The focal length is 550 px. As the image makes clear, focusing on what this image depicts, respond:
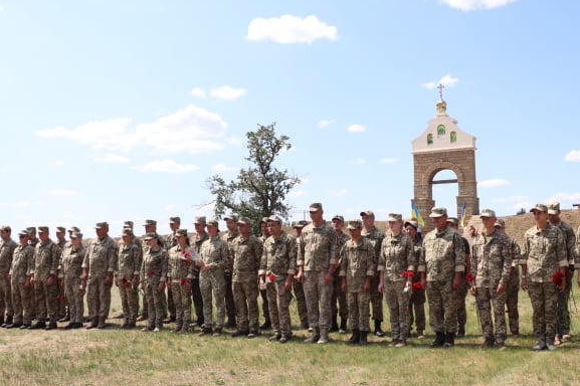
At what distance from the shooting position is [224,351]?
879cm

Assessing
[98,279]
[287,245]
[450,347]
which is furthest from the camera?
[98,279]

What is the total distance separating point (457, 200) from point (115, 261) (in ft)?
91.3

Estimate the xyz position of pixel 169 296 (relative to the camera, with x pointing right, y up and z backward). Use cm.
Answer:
(-263, -225, -1226)

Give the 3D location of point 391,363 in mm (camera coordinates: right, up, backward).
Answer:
(1402, -2348, -7562)

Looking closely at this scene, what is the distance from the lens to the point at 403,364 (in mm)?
7448

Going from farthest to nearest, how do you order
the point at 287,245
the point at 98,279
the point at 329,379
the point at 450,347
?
the point at 98,279 > the point at 287,245 > the point at 450,347 > the point at 329,379

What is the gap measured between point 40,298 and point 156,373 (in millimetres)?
5919

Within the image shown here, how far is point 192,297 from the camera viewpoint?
11.9 m

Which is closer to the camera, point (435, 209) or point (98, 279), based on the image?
point (435, 209)

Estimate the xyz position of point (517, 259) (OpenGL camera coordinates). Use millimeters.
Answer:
(3620, -1067, -8605)

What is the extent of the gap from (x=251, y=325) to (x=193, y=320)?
2321 millimetres

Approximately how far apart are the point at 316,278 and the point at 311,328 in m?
1.17

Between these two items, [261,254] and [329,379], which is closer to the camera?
[329,379]

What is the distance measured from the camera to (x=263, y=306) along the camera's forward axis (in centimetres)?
1113

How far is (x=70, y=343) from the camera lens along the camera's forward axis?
9.87 m

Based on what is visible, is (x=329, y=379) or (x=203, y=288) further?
(x=203, y=288)

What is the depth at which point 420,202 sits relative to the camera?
35916 mm

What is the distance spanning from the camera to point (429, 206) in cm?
3620

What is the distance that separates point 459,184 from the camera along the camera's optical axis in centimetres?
3551

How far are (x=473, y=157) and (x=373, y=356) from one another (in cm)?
3004

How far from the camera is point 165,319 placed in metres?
12.4

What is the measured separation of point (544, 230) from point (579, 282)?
863 mm
